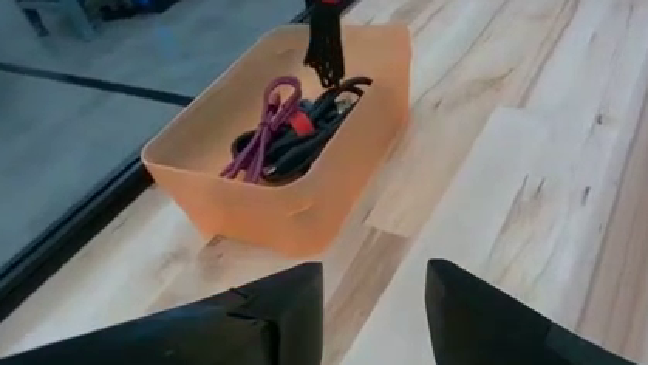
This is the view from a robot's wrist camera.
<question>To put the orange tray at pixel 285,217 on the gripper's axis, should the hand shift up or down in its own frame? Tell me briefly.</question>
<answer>Go down.</answer>
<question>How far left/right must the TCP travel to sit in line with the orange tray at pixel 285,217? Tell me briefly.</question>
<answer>Maybe 3.5 centimetres left.</answer>
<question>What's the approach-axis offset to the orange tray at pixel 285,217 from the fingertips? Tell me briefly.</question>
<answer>Still 17.8 centimetres.</answer>
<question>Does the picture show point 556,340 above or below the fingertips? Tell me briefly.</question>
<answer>In the picture, point 556,340 is below the fingertips.</answer>
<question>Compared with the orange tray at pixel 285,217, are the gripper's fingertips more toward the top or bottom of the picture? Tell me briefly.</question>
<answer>The gripper's fingertips are nearer the bottom of the picture than the orange tray at pixel 285,217.</answer>
